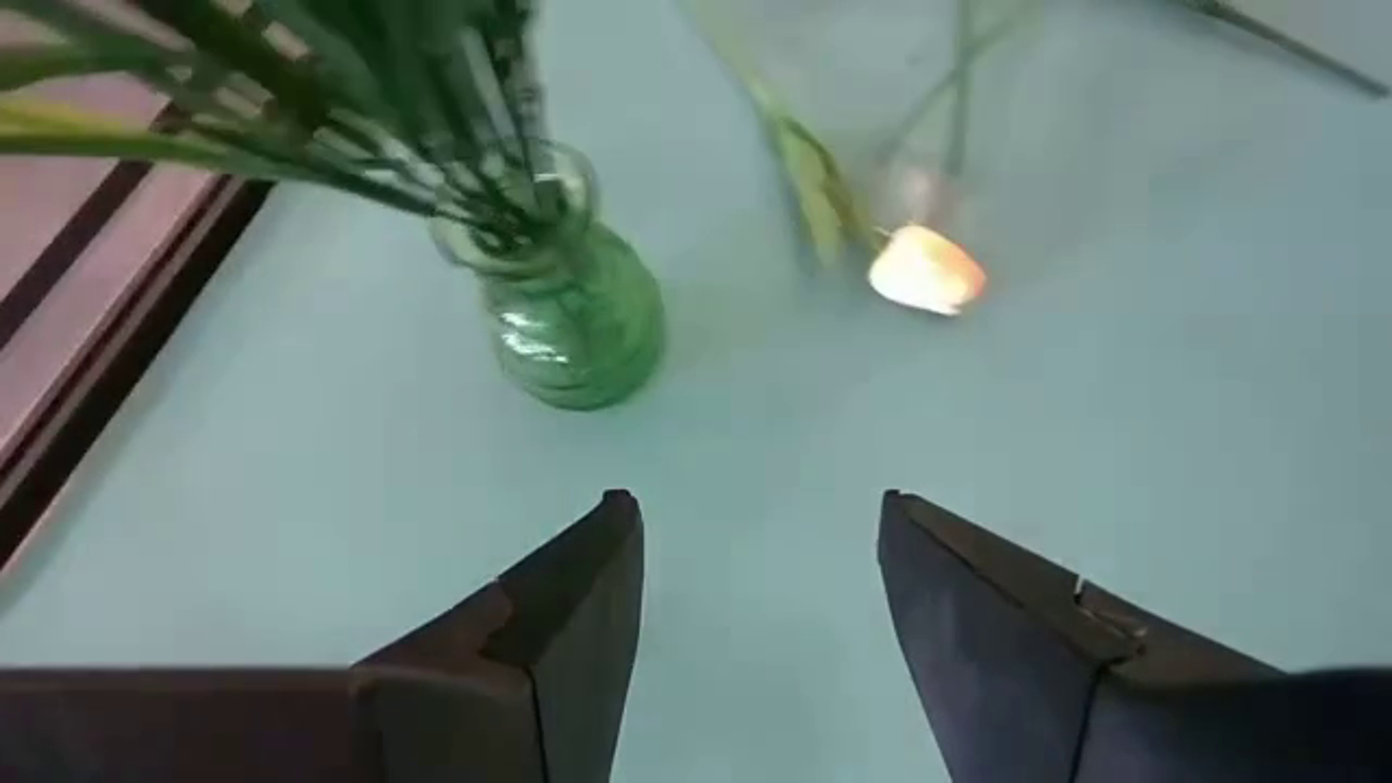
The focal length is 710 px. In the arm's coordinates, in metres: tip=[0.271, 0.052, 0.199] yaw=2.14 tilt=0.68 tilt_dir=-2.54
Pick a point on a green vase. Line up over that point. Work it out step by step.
Green vase: at (573, 301)
Spot straight below the gripper: (742, 596)
Offset right in the image ~ -0.060 m
Offset up in the image ~ 0.096 m
Image right, in the arm's axes = (cos(yaw), sin(yaw)) = (cos(2.14), sin(2.14)) = (-0.539, 0.842)
Image up, in the arm's axes = (-sin(yaw), cos(yaw)) = (-0.842, -0.539)
Move = offset right * image right + offset up * image up = -0.060 * (-0.539, 0.842) + 0.096 * (-0.842, -0.539) = (-0.048, -0.102) m
New position = tip + move = (0.271, 0.052) + (-0.048, -0.102) = (0.223, -0.050) m
Length of the move = sqrt((-0.048)**2 + (-0.102)**2) = 0.113 m
Already lined up (within 0.02 m)? 0.113 >= 0.02, so no
